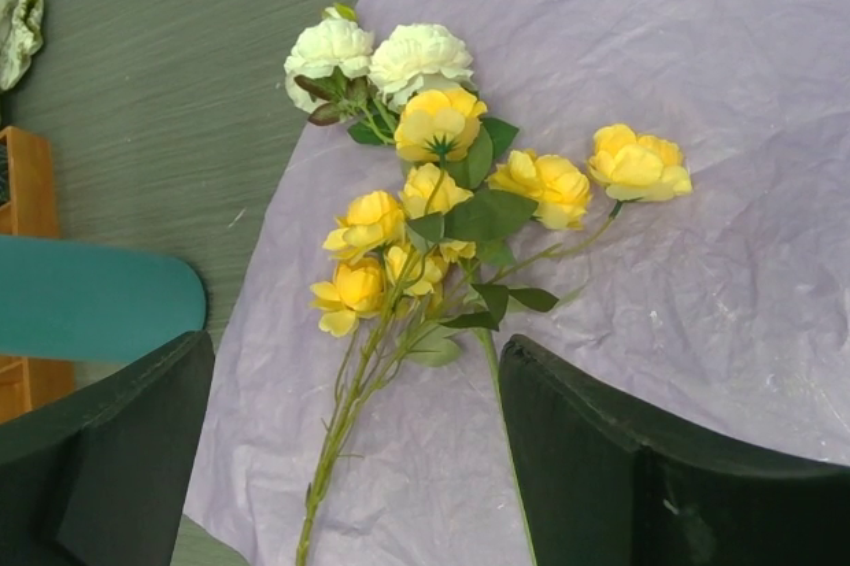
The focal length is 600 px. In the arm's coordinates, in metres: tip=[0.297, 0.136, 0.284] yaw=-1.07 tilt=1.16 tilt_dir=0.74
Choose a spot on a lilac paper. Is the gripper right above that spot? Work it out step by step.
Lilac paper: pixel (760, 313)
Spot straight below the gripper: (552, 386)
Offset right in the image ≈ 0.116 m
Offset up in the image ≈ 0.035 m
Image right, in the arm's axes = (cos(yaw), sin(yaw)) = (cos(-1.07), sin(-1.07)) = (0.480, -0.877)
Image up, in the arm's axes = (-sin(yaw), cos(yaw)) = (0.877, 0.480)
Move = offset right × image right + offset up × image up = 0.116 × (0.480, -0.877) + 0.035 × (0.877, 0.480) = (0.086, -0.085) m
Target = tip + move = (0.297, 0.136) + (0.086, -0.085) = (0.383, 0.051) m
Length of the move = √(0.086² + (-0.085)²) = 0.121 m
Lined up (within 0.02 m)? 0.121 ≥ 0.02, so no
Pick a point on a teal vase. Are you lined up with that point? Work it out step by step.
Teal vase: pixel (52, 299)
Spot straight below the gripper: (552, 386)
Offset right in the image ≈ -0.293 m
Offset up in the image ≈ 0.058 m
Image right, in the arm's axes = (cos(yaw), sin(yaw)) = (cos(-1.07), sin(-1.07)) = (0.480, -0.877)
Image up, in the arm's axes = (-sin(yaw), cos(yaw)) = (0.877, 0.480)
Move = offset right × image right + offset up × image up = -0.293 × (0.480, -0.877) + 0.058 × (0.877, 0.480) = (-0.090, 0.285) m
Target = tip + move = (0.297, 0.136) + (-0.090, 0.285) = (0.207, 0.421) m
Length of the move = √((-0.090)² + 0.285²) = 0.299 m
Lined up (within 0.02 m)? 0.299 ≥ 0.02, so no
